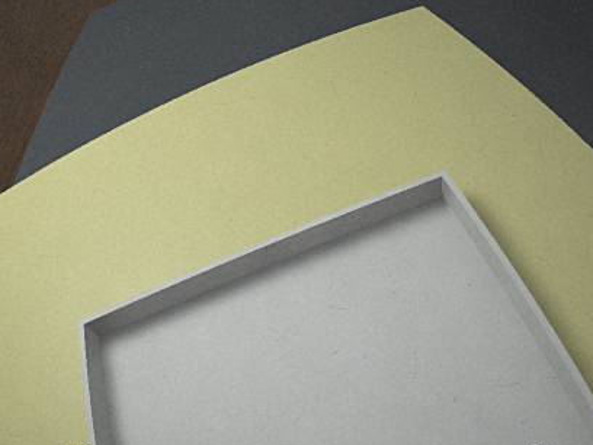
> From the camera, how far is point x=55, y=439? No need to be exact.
9 inches.
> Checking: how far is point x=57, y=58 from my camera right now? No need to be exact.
90 inches.
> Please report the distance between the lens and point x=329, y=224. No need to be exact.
10 inches.
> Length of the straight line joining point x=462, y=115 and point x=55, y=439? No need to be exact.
13 inches.
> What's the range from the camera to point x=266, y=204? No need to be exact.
12 inches.
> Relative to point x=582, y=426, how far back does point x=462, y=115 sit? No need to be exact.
5 inches.
